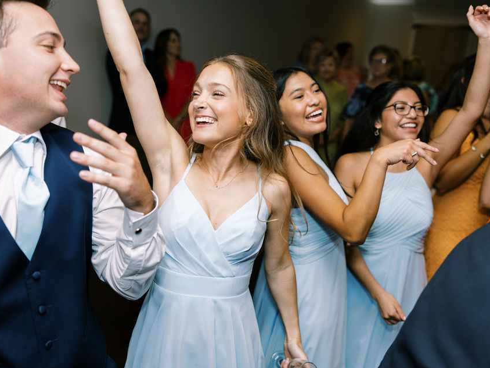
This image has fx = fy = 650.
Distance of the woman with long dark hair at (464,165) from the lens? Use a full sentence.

The picture puts the woman with long dark hair at (464,165) at a depth of 2.21 m.

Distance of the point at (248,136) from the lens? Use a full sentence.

The picture puts the point at (248,136) at a depth of 1.64 m.

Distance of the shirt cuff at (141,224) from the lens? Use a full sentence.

The picture puts the shirt cuff at (141,224) at a depth of 1.27 m.

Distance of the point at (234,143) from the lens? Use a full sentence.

The picture puts the point at (234,143) at a depth of 1.63 m.

